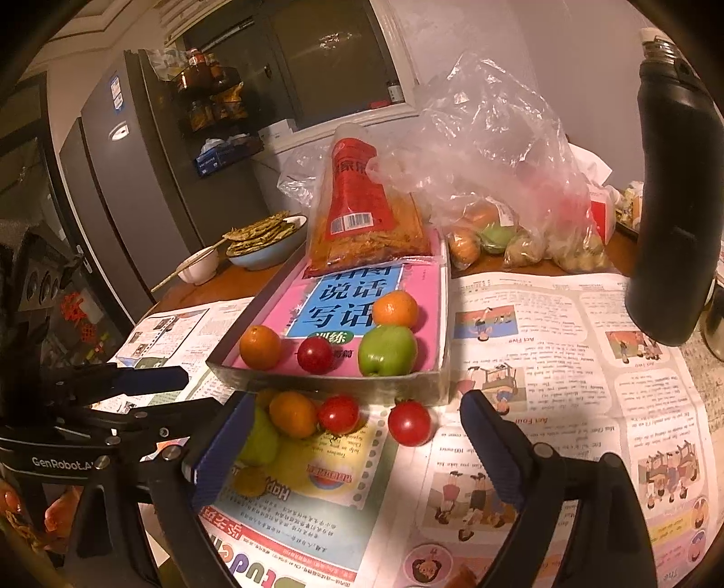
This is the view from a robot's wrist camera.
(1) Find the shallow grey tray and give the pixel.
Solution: (344, 385)
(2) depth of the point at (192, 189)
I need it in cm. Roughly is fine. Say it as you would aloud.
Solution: Eighty-eight centimetres.
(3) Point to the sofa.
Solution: Sofa not found.
